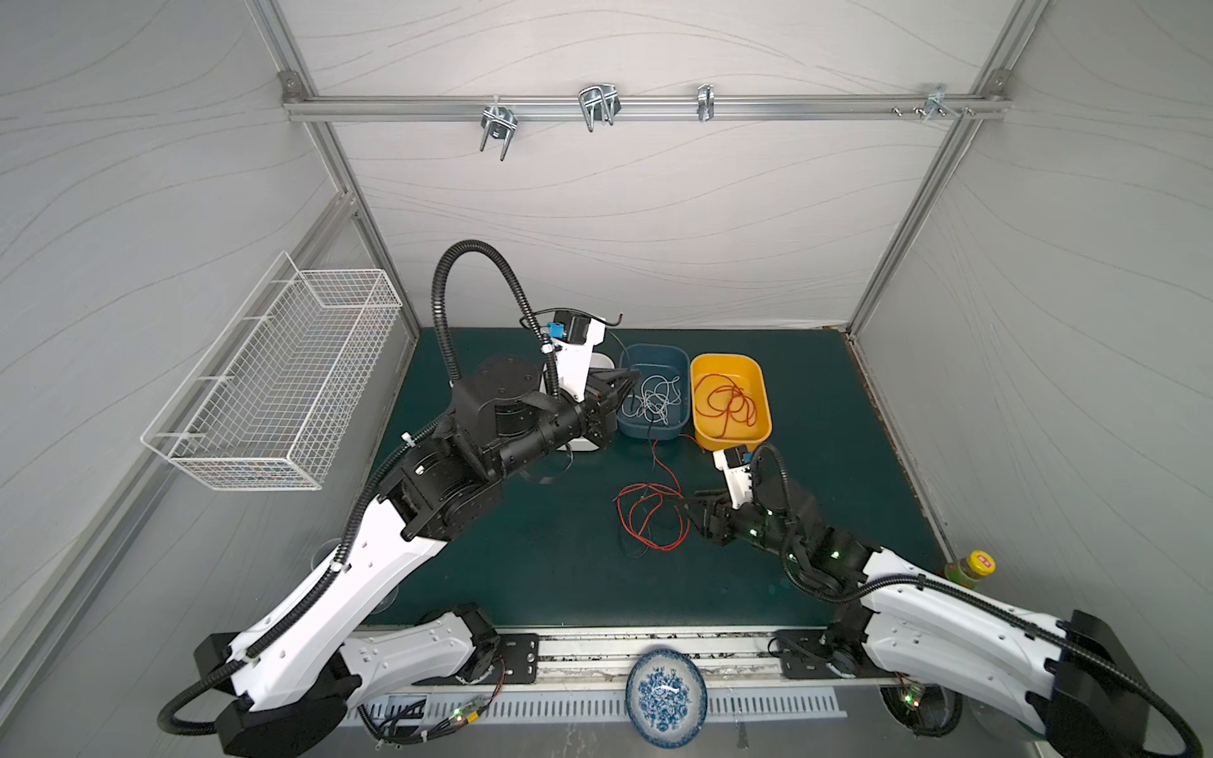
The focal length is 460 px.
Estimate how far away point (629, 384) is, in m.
0.560
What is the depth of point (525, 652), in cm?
75.1
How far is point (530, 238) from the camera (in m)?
1.051
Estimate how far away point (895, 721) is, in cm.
70.1
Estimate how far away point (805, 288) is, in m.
1.176
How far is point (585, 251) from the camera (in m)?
1.084
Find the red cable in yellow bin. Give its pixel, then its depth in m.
(716, 394), 1.097 m
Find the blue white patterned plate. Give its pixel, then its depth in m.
(667, 699), 0.709 m
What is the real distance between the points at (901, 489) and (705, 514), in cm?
52.5
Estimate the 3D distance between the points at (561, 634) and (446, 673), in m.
0.220
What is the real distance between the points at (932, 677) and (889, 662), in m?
0.050
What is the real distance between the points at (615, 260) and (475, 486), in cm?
80.2
